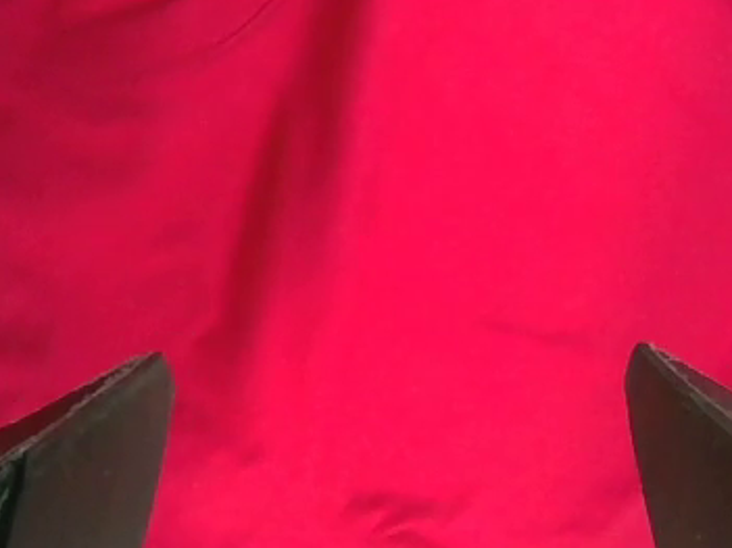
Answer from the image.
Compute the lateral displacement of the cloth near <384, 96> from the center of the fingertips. 5 millimeters left
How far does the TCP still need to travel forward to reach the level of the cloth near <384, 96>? 166 millimeters
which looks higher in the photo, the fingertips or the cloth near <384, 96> the cloth near <384, 96>
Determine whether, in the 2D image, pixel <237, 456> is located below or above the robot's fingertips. below
